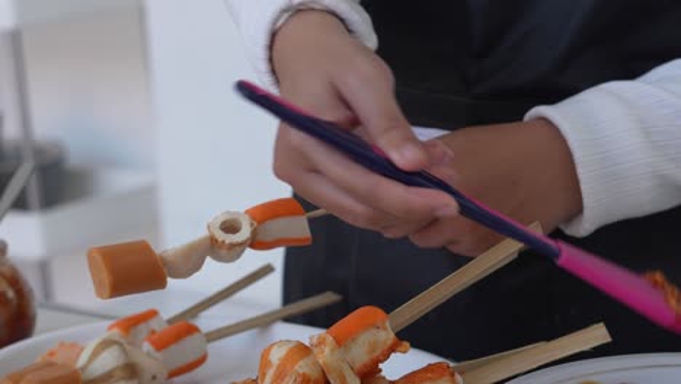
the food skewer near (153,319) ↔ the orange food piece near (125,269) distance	5 in.
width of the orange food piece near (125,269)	1 in.
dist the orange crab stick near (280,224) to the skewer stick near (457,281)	4 in.
